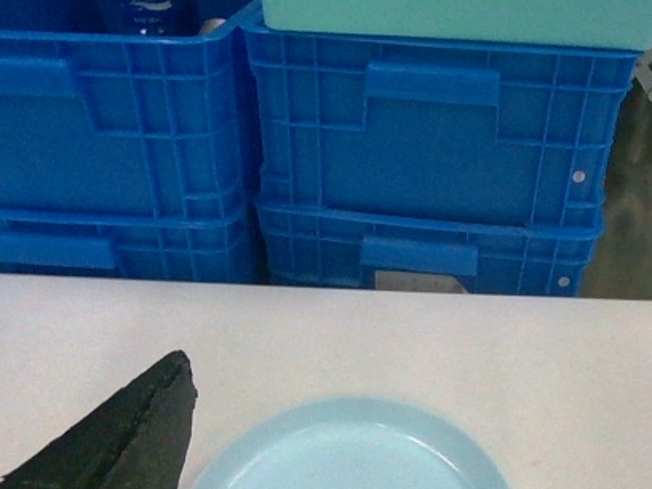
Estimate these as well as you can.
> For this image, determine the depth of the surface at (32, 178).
~56.6 cm
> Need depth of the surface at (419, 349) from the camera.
~49.9 cm
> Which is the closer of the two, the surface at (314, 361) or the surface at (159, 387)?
the surface at (159, 387)
